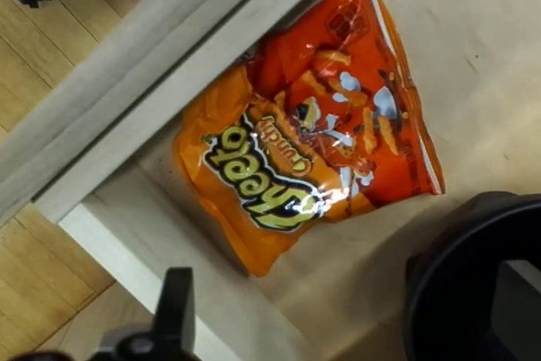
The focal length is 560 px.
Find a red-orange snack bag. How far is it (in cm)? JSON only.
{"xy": [304, 151], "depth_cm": 25.3}
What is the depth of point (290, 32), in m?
0.243
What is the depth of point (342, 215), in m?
0.267
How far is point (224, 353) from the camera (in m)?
0.245
